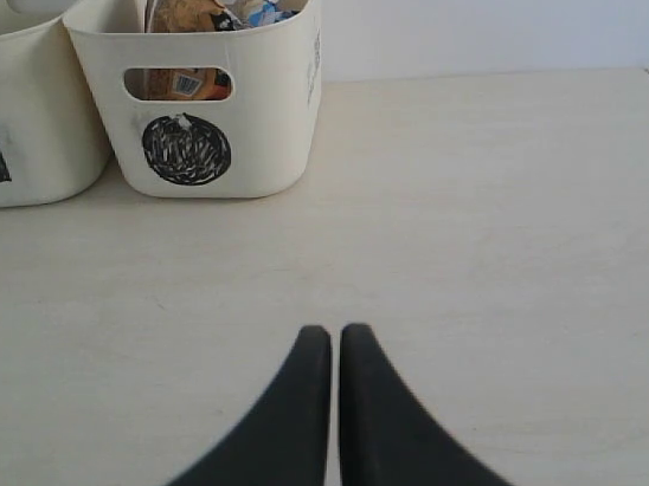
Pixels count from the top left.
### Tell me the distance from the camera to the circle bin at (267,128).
43.6 cm

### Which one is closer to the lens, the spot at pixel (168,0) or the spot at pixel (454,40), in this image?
the spot at pixel (168,0)

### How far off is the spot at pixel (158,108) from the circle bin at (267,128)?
7.9 cm

